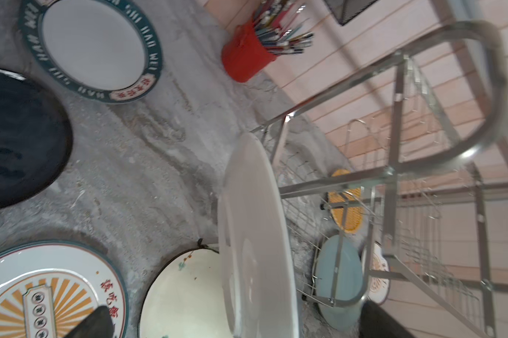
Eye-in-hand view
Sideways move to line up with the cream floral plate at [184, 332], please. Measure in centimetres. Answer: left 8.0 cm
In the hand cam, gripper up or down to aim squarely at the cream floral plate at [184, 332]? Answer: down
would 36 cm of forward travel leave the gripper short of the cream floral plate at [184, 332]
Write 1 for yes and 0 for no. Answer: 0
